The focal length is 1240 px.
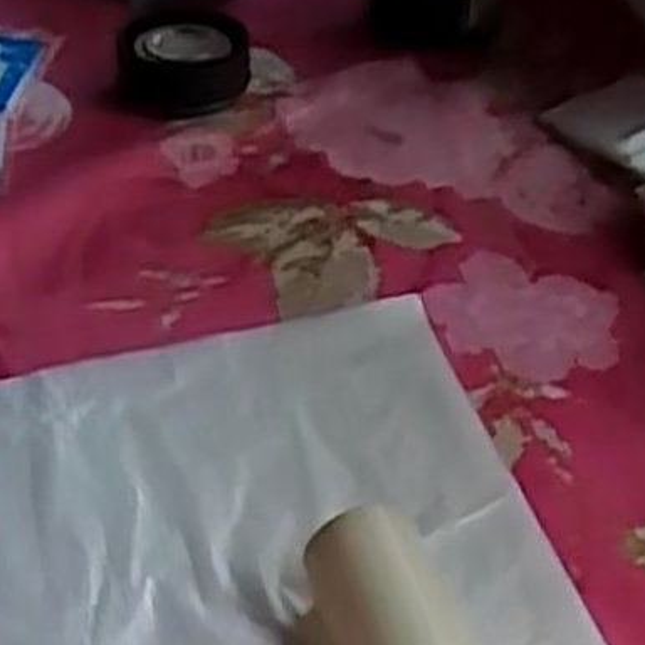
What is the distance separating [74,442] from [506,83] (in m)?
0.320

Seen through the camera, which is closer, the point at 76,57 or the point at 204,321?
the point at 204,321

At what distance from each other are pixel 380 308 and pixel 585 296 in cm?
9.2

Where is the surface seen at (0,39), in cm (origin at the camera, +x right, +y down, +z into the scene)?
(-16.7, -14.8, 66.3)

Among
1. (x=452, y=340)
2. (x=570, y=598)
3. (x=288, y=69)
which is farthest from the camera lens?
(x=288, y=69)

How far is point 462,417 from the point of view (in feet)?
1.601

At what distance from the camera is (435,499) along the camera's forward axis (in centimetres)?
46.0

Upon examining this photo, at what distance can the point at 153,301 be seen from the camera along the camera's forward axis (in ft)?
1.750

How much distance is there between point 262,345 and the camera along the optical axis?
1.668ft

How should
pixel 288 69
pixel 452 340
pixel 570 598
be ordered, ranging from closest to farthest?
pixel 570 598 → pixel 452 340 → pixel 288 69

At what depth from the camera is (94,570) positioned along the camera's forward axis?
0.429m

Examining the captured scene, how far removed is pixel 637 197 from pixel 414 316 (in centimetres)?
13.7

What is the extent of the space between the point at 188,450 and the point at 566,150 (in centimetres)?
25.9

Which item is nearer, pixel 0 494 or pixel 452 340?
pixel 0 494

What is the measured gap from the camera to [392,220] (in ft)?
1.884

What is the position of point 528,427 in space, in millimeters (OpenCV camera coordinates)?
(82, 42, 488)

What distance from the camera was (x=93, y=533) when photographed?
0.443 meters

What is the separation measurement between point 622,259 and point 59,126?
0.933ft

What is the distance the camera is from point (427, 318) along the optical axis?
0.522 metres

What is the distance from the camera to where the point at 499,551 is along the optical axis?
1.421ft

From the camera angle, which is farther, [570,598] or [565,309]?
[565,309]

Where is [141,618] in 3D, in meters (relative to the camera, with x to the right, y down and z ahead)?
(-0.059, 0.097, 0.415)

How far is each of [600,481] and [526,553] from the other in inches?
2.02
